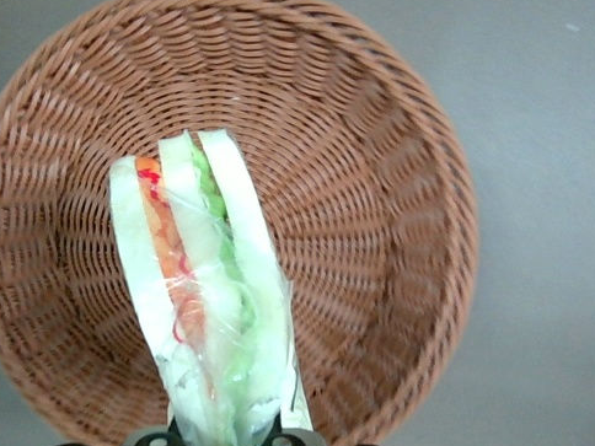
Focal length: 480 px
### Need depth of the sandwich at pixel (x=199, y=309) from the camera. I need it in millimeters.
About 143 millimeters from the camera.

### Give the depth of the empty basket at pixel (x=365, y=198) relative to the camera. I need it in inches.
Somewhere near 11.9 inches.

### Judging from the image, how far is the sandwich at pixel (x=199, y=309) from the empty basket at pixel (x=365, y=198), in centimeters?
Just about 17.9 centimeters.

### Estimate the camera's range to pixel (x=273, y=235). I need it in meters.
Depth: 0.302 meters.

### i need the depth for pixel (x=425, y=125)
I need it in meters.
That's 0.253 meters.

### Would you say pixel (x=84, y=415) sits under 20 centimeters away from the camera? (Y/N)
N

